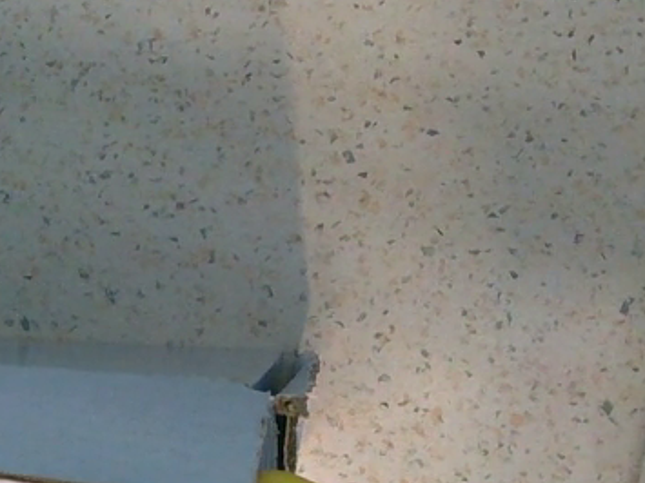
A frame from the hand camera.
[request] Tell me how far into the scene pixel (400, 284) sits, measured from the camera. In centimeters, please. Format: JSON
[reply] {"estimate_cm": 23.3}
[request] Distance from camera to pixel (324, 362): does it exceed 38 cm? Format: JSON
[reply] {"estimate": false}
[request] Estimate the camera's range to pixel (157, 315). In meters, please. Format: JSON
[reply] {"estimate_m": 0.234}
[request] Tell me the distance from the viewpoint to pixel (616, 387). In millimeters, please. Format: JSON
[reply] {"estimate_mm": 227}
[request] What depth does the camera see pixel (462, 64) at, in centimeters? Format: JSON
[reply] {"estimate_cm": 24.3}
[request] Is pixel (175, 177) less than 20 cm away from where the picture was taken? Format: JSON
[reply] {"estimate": false}
